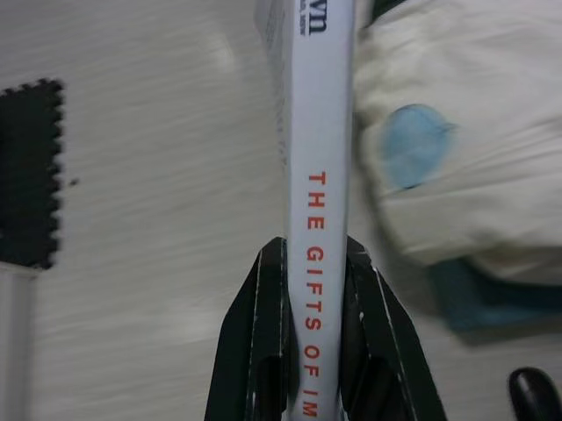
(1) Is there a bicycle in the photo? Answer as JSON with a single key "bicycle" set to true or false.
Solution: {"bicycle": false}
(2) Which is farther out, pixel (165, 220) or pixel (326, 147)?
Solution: pixel (165, 220)
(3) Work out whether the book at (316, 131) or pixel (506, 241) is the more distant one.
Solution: pixel (506, 241)
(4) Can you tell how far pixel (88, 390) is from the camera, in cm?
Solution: 77.2
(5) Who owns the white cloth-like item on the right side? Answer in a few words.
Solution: Can't tell from the photo.
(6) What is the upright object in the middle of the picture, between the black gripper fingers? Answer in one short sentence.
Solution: It is a book with a pale spine and red lettering.
